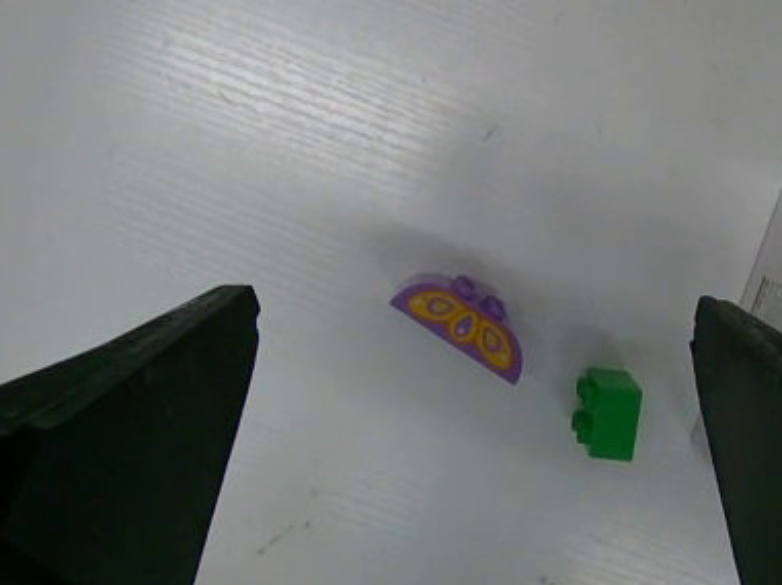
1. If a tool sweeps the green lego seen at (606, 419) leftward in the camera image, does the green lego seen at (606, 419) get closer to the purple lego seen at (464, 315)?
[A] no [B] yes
B
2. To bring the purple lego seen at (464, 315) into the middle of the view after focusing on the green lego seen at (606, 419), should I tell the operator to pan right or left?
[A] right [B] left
B
